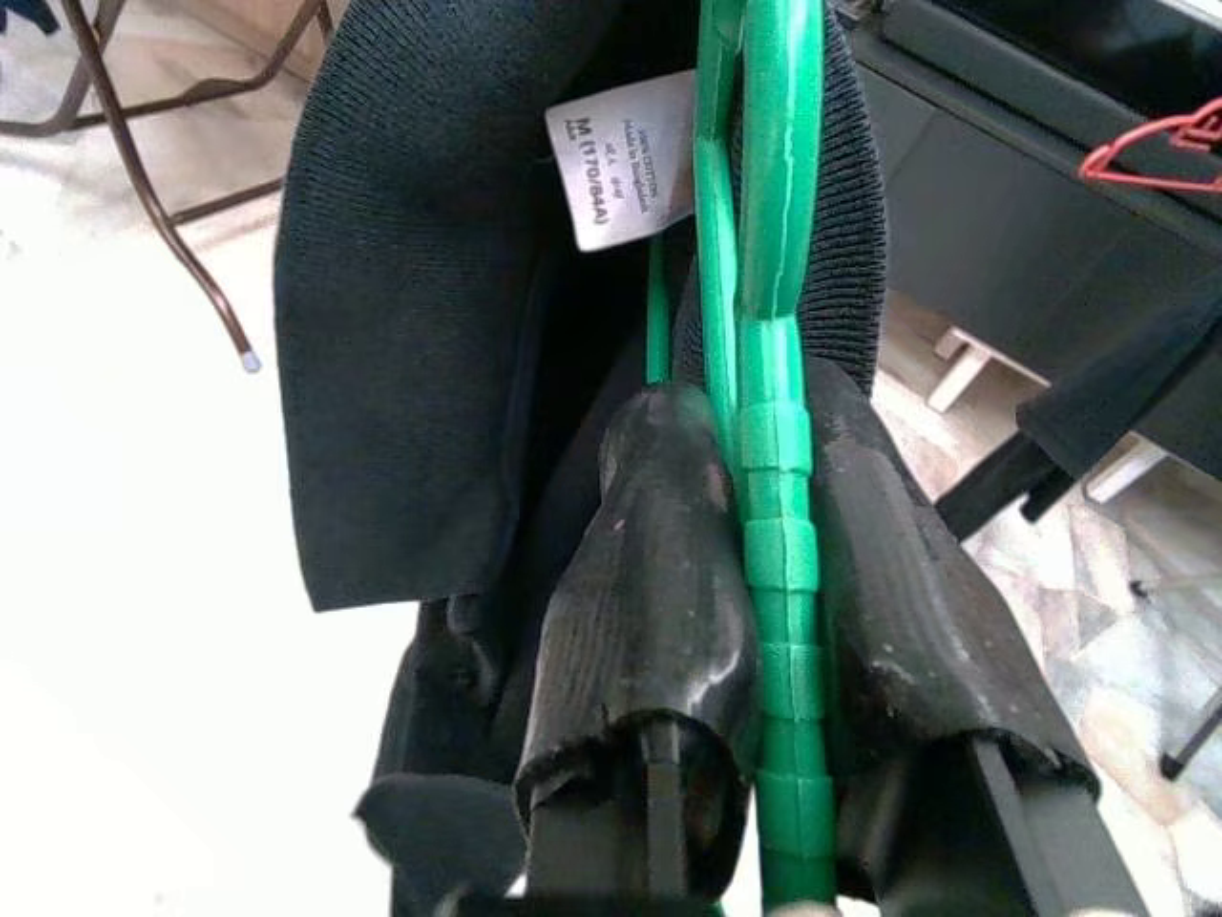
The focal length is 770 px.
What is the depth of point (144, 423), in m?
0.939
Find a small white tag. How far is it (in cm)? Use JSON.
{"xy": [621, 142], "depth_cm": 12.1}
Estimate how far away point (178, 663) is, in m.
0.772
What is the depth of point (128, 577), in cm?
81.2
